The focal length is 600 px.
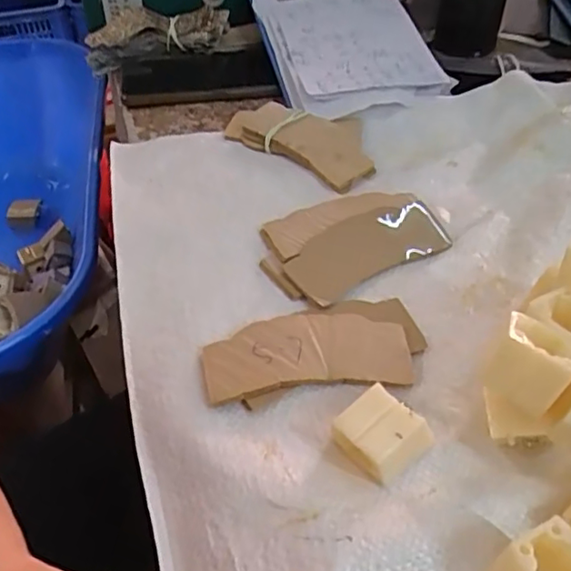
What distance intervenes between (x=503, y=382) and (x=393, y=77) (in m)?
0.353

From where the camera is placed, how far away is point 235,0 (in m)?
0.604

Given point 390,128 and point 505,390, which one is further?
point 390,128

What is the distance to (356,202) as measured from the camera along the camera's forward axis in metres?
0.425

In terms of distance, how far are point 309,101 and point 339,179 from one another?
101 millimetres

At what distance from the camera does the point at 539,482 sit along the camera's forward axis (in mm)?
279

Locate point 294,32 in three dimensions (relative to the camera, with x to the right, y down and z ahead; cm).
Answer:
(0.8, -24.0, 56.0)

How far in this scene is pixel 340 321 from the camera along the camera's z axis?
0.345m

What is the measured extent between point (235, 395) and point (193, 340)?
50 millimetres

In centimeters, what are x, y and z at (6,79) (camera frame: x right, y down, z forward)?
(-40.4, -29.8, 85.4)

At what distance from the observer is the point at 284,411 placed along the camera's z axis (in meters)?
0.312

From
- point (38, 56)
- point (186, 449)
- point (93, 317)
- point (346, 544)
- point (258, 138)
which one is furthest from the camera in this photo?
point (93, 317)

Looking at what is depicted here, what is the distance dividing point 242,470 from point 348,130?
299 mm

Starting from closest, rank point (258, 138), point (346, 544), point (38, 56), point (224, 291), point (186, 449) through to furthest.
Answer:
point (346, 544) → point (186, 449) → point (224, 291) → point (258, 138) → point (38, 56)

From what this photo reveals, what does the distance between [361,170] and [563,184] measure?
5.72 inches

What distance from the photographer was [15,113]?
2.849 ft

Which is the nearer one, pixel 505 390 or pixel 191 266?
pixel 505 390

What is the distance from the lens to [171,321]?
1.150ft

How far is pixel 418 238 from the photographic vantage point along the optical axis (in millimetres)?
387

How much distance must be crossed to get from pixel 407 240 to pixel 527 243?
88 mm

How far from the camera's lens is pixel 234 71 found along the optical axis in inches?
23.93

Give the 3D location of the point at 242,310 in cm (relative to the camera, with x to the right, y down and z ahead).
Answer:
(-2.6, 1.5, 35.8)
